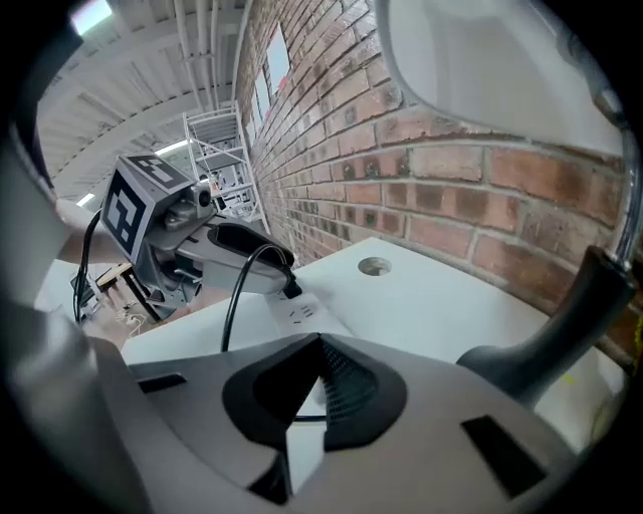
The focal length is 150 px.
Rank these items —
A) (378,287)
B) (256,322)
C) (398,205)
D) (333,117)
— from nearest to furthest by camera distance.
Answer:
(256,322)
(378,287)
(398,205)
(333,117)

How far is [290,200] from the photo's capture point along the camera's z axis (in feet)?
2.57

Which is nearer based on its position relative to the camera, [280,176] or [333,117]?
[333,117]

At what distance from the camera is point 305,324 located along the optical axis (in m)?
0.14

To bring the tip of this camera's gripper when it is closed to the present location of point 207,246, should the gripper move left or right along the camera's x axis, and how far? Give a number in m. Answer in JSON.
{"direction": "left", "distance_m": 0.086}

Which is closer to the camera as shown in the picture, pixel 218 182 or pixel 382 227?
pixel 382 227

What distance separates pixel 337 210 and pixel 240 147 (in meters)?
1.62

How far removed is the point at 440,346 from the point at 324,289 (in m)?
0.16

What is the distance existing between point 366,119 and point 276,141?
2.003 feet

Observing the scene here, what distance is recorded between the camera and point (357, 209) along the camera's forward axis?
1.223ft

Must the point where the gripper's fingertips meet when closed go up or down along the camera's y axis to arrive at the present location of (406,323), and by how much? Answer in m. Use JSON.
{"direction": "down", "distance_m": 0.024}

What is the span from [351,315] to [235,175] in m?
2.40

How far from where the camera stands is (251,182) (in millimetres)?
1504

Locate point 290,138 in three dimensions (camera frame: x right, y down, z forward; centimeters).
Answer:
(-11.9, -47.4, 52.0)

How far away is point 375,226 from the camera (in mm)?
339

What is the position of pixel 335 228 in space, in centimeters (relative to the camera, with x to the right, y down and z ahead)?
(4.9, -8.8, 49.8)

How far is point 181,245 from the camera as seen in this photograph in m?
0.09

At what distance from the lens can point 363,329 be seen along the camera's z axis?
0.501ft

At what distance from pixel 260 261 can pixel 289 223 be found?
86.2 cm

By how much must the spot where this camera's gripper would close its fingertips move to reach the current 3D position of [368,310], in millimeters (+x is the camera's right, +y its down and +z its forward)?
(66, 15, 68)

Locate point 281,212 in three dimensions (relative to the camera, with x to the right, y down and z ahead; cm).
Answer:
(-27.2, -30.1, 103.2)

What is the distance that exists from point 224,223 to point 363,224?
1.035ft

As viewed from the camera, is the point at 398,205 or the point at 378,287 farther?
the point at 398,205

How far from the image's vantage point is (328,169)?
0.41 metres

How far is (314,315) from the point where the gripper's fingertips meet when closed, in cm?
3.9

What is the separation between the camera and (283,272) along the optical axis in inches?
5.49

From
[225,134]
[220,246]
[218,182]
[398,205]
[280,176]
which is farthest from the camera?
[225,134]
